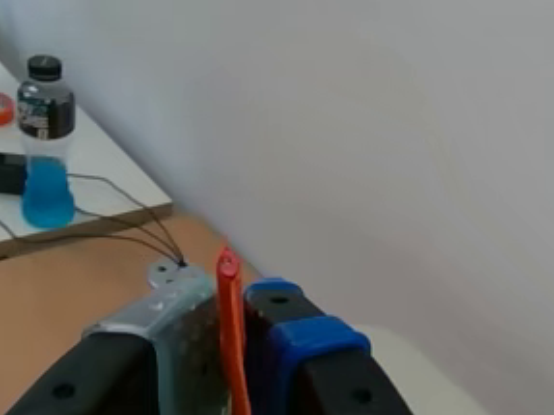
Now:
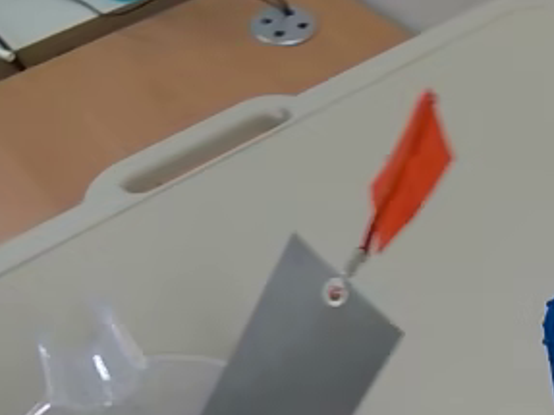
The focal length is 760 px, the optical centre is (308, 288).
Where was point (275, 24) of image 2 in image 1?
[168, 273]
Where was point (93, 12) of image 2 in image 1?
[8, 234]
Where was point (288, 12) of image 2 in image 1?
[182, 264]
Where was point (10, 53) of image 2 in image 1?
out of view
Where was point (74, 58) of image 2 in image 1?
out of view
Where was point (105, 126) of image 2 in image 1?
out of view
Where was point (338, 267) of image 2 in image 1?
out of view
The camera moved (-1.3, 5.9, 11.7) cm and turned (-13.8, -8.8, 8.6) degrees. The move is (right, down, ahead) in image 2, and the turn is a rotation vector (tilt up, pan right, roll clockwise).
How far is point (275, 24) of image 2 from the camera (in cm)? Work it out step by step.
In image 1: (168, 273)
Lens distortion: small
Without the rotation = (168, 273) rotated by (13.8, 8.8, -8.6) degrees = (269, 101)
Shift in y = 101 − 24 = 77 px
Pixels from centre = 101 − 288 = -187 px
Depth = (focal length × move down − pixels from centre × move ahead) ÷ shift = (760 × 5.9 − (-187) × 11.7) ÷ 77 = (4484 − (-2187.9)) ÷ 77 = 6671.9 ÷ 77 = 86.6 cm
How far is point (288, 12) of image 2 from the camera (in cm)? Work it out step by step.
In image 1: (182, 264)
Lens distortion: small
Without the rotation = (182, 264) rotated by (13.8, 8.8, -8.6) degrees = (281, 89)
Shift in y = 89 − 12 = 77 px
Pixels from centre = 89 − 288 = -199 px
Depth = (focal length × move down − pixels from centre × move ahead) ÷ shift = (760 × 5.9 − (-199) × 11.7) ÷ 77 = (4484 − (-2328.3)) ÷ 77 = 6812.3 ÷ 77 = 88.5 cm
